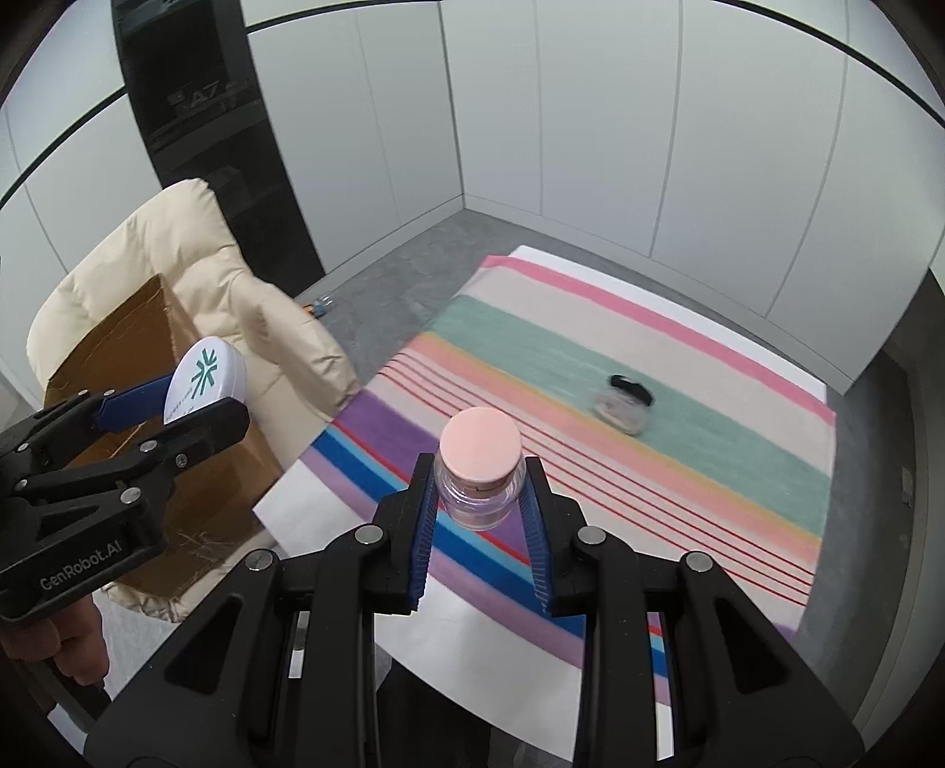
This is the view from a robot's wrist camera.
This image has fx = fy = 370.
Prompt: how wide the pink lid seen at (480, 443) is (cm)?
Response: I'd put it at 1.9 centimeters.

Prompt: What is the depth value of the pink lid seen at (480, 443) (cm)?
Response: The pink lid seen at (480, 443) sits about 8.3 centimeters away.

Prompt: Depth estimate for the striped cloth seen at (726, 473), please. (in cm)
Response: I'd say 30.2 centimeters.

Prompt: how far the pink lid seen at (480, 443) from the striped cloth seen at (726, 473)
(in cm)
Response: The distance is about 35.2 centimeters.

